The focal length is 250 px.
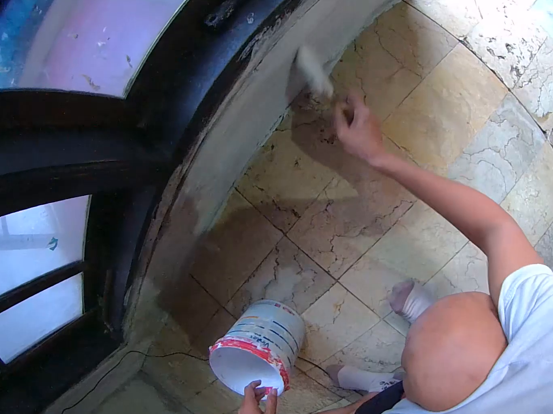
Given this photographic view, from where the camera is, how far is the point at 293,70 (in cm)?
39.8

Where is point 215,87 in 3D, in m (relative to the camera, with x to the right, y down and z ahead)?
(-0.090, -0.162, 0.309)

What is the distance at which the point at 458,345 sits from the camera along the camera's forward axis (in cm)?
12.6

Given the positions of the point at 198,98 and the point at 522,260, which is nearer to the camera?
the point at 522,260

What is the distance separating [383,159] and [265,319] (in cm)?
40.2

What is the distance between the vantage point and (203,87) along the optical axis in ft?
0.992

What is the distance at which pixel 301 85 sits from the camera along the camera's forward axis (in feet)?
1.491

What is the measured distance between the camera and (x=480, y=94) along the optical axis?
340mm

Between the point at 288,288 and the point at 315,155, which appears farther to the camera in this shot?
the point at 288,288

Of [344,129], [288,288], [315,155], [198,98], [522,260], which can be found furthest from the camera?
[288,288]

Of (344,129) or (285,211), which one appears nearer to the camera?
(344,129)

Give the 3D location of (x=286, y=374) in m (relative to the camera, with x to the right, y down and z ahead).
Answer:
(0.004, 0.318, 0.398)

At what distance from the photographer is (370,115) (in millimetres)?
338

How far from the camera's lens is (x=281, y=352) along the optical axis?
429mm

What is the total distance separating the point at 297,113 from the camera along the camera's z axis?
49.1 centimetres

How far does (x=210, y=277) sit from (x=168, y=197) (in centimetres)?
31.1

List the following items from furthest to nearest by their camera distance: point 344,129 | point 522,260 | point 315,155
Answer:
1. point 315,155
2. point 344,129
3. point 522,260

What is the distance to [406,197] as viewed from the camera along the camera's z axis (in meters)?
0.437

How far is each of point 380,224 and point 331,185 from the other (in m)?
0.128

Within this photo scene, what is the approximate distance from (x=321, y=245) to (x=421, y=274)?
228mm

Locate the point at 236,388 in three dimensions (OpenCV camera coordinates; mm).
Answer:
(-115, 412, 459)

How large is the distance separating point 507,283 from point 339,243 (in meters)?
0.368

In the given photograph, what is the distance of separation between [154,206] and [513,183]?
27.24 inches
